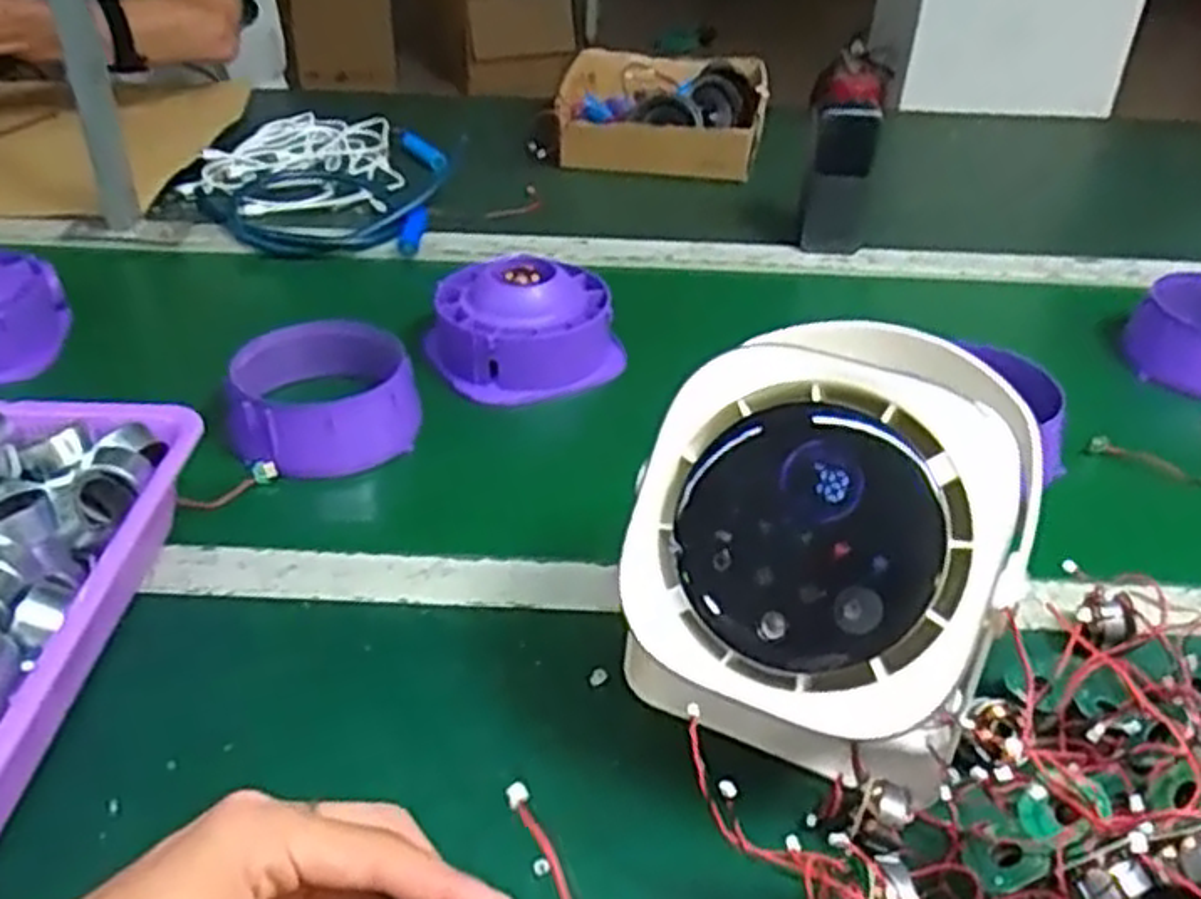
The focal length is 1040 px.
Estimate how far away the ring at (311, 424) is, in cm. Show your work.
Endpoints: (224, 398), (419, 398)
Physical size ≈ 13.0 cm
Apparent size = 419 - 224 = 195 px
Depth = focal length × physical size / apparent size = 1040 × 13.0 / 195 = 69.3 cm
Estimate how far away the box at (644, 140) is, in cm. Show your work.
Endpoints: (553, 109), (764, 121)
Physical size ≈ 22.7 cm
Apparent size = √((764 - 553)² + (121 - 109)²) = 211 px
Depth = focal length × physical size / apparent size = 1040 × 22.7 / 211 = 111.9 cm
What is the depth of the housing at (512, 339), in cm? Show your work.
Endpoints: (423, 347), (623, 347)
Physical size ≈ 15.1 cm
Apparent size = 623 - 423 = 200 px
Depth = focal length × physical size / apparent size = 1040 × 15.1 / 200 = 78.5 cm
